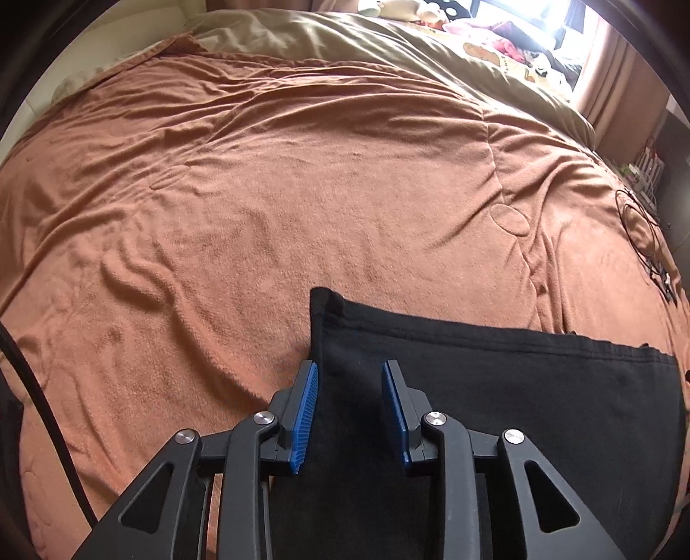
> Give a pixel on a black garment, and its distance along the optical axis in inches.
[518, 409], 4.6 inches
